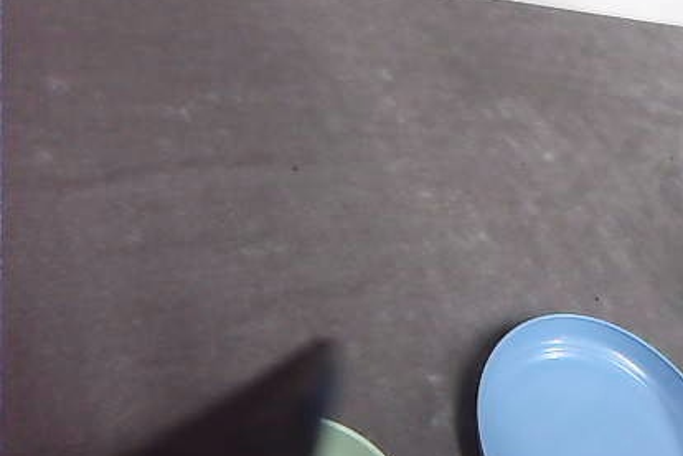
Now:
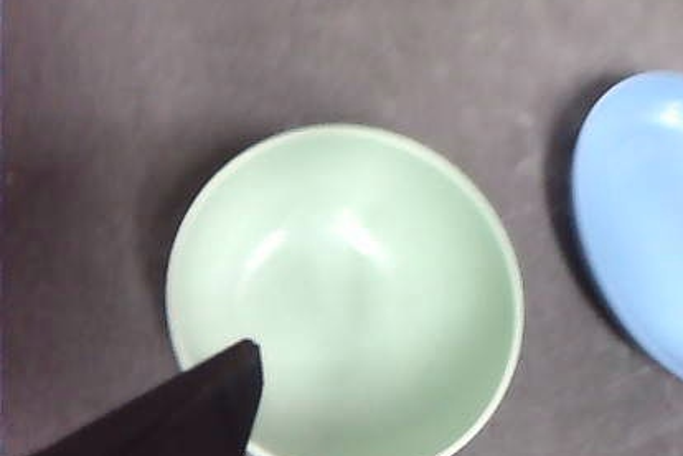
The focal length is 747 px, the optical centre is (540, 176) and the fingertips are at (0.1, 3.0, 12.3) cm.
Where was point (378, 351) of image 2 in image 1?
out of view
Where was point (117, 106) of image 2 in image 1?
[69, 431]
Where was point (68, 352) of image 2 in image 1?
out of view
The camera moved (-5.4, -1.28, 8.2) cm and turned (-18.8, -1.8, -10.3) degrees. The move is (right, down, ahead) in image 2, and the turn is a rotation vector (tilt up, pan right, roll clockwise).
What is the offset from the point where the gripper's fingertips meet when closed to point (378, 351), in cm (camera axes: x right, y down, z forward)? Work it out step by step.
Same point in image 1: out of view, so can't triangulate
Depth ≈ 32.8 cm
Right of the camera = (x − centre x) × depth / focal length = (378 − 540) × 32.8 / 747 = -7.1 cm
Down from the camera = (y − centre y) × depth / focal length = (351 − 176) × 32.8 / 747 = 7.7 cm
From the fingertips = (right, down, depth) − fingertips = (-7.1, 7.7, 32.8) − (0.1, 3.0, 12.3) = (-7.2, 4.7, 20.5) cm
If I closed now, would that point be between the fingertips? no
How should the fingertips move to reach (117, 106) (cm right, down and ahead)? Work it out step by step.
Same point in image 1: (69, 431)
Lens distortion: small
Corrected for the turn = (69, 431) rotated by (18.8, 1.8, 10.3) degrees = (103, 96)
Parallax in x = 103 − 117 = -14 px
Pixels from centre = 103 − 540 = -437 px
Depth = (focal length × move right − pixels from centre × move ahead) / parallax = (747 × (-5.4) − (-437) × 8.2) / (-14) = (-4033.8 − (-3583.4)) / (-14) = -450.4 / (-14) = 32.2 cm
Right of the camera ≈ -18.1 cm
Down from the camera ≈ -3.0 cm
From the fingertips = (right, down, depth) − fingertips = (-18.1, -3.0, 32.2) − (0.1, 3.0, 12.3) = (-18.2, -6.0, 19.9) cm
If I closed now, would that point be between the fingertips? no
